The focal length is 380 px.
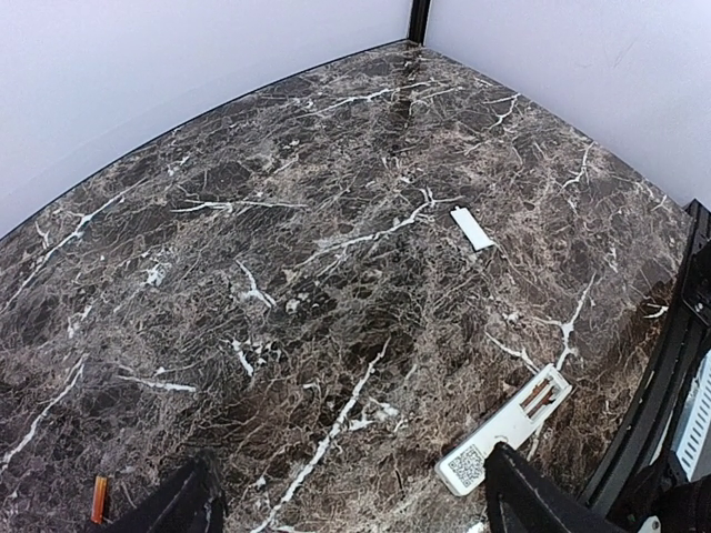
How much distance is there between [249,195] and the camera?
45.0cm

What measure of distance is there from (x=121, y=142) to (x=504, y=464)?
0.631 metres

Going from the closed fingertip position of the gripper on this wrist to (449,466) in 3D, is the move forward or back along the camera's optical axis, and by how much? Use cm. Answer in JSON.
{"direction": "forward", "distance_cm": 17.4}

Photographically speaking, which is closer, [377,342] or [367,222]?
[377,342]

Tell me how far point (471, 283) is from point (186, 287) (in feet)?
0.986

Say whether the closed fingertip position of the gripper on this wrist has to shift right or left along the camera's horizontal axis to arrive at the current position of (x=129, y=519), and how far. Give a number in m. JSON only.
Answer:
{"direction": "left", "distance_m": 0.045}

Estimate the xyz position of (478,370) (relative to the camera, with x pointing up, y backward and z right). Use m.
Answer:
(-0.096, -0.334, 0.124)

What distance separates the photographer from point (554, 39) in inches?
23.03

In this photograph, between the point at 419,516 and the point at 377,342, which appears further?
the point at 377,342

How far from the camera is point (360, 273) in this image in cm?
39.2

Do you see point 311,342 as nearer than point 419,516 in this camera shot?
No

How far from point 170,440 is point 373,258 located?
27.1cm

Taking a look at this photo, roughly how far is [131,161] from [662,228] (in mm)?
827

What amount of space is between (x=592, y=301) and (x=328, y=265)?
308mm

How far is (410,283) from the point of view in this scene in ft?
1.271

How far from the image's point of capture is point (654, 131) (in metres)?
0.524

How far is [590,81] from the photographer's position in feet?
1.901

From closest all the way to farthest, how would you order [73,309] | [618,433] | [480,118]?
[618,433]
[73,309]
[480,118]

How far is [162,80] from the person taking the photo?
1.626ft

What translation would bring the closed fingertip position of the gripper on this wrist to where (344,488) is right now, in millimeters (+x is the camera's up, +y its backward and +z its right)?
(-124, -181, -3)

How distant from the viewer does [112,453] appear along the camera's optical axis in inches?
10.72

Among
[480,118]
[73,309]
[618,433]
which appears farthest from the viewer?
[480,118]

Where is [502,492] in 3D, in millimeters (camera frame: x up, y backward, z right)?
(-56, -79, 39)

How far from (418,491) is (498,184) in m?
0.391

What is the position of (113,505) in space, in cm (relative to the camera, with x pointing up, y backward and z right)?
(-20.8, -24.5, -20.3)

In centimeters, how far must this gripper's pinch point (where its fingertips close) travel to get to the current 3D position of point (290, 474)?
22.3

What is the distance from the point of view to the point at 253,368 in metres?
0.330
